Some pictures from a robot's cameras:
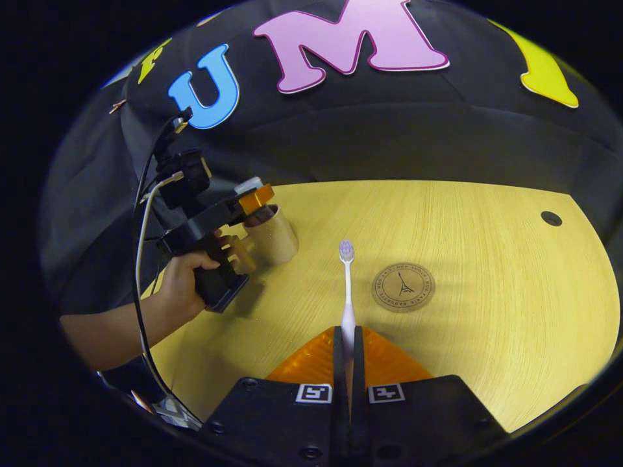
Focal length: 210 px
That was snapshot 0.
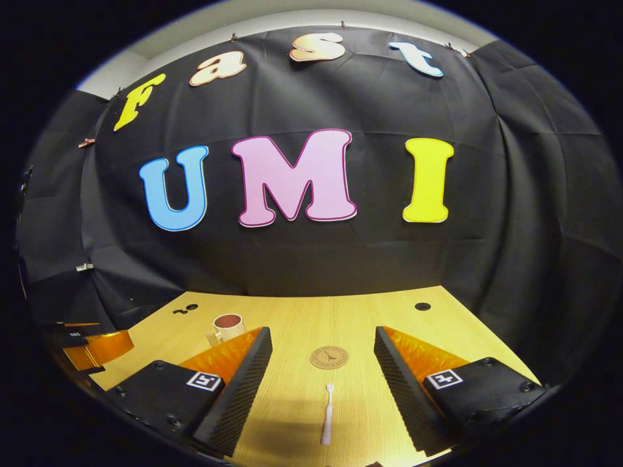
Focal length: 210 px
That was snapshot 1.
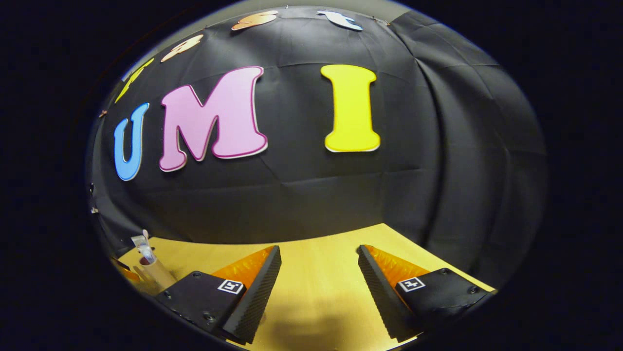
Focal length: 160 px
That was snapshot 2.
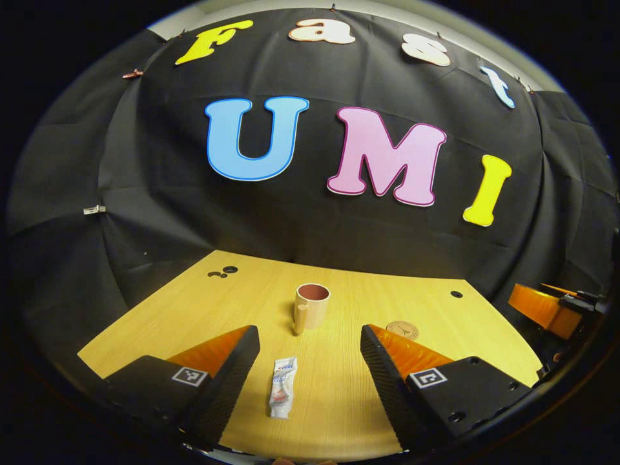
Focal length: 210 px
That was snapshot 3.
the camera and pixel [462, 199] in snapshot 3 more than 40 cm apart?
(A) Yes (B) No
(A)

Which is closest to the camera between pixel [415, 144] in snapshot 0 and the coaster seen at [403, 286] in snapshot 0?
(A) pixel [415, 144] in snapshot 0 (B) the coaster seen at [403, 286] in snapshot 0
(B)

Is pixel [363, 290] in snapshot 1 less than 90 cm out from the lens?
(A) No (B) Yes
(B)

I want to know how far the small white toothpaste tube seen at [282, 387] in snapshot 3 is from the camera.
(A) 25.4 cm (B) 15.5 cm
(A)

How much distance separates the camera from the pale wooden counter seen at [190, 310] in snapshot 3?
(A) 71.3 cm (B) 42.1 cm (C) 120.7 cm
(B)

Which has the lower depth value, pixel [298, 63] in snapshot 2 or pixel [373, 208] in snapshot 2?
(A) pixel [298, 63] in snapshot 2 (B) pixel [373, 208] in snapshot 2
(A)

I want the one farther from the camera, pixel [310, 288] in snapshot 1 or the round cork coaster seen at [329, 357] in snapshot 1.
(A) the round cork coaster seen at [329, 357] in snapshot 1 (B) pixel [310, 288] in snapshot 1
(B)

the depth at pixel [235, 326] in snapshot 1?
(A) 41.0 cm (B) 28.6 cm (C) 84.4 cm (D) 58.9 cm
(A)

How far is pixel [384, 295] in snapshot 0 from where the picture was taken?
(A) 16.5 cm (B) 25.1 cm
(B)

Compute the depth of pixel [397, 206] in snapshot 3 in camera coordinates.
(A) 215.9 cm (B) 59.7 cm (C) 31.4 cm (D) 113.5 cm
(B)

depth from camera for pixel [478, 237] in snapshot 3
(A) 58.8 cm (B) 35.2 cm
(A)

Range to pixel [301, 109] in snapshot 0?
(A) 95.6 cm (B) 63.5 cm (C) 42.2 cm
(C)

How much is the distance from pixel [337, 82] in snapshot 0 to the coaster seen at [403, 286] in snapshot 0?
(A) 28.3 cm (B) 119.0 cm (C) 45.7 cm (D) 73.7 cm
(C)

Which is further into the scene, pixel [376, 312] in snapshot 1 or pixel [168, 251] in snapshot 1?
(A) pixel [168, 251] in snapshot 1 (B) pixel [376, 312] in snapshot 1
(A)

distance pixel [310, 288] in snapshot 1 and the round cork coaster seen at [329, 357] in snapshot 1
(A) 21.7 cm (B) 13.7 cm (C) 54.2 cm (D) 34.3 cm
(D)

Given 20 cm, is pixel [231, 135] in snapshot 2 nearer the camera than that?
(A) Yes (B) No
(B)

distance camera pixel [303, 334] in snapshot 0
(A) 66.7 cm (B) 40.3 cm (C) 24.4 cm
(C)

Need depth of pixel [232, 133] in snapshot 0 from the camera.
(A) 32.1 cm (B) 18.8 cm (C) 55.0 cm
(C)

